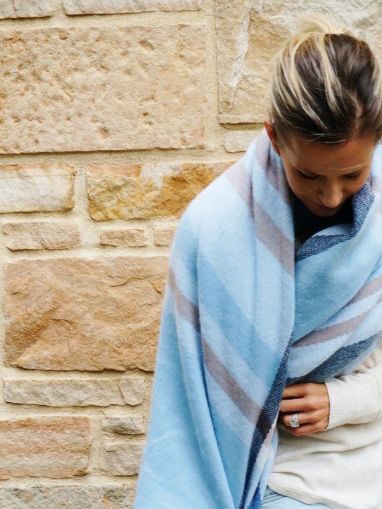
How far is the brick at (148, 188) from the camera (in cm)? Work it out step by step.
Endpoints: (87, 169), (228, 166)
Actual span ~ 26.0 cm
Span in pixels = sqrt((228 - 87)**2 + (169 - 166)**2) = 141 px
Focal length ~ 1100 px
Distance from the camera = focal length * actual span / span in pixels = 1100 * 26.0 / 141 = 202.8 cm
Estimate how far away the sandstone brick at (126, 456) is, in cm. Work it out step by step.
Endpoints: (103, 454), (142, 454)
Actual span ~ 7.1 cm
Span in pixels = 142 - 103 = 39 px
Distance from the camera = focal length * actual span / span in pixels = 1100 * 7.1 / 39 = 200.3 cm
